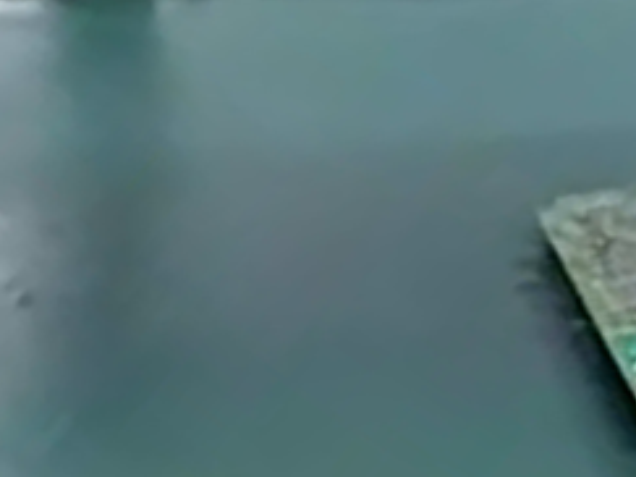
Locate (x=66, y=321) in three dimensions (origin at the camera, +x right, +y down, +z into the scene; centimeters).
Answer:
(-8.0, 2.6, 64.1)

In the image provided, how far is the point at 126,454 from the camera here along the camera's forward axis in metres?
0.594

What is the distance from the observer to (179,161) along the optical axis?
0.739m

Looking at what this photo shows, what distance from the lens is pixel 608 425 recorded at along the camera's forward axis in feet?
2.089

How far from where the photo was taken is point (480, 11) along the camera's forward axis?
0.874 m

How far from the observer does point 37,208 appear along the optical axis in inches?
27.28

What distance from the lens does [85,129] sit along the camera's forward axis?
0.742 meters

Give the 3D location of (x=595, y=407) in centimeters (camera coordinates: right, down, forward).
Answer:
(8.6, 5.3, 64.3)

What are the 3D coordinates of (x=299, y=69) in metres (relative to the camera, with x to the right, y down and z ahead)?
(-0.008, -0.066, 0.809)

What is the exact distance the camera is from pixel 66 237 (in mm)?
678

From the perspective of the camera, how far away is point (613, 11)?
2.932 feet

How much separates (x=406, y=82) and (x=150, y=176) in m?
0.134

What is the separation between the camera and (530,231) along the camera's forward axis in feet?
2.371
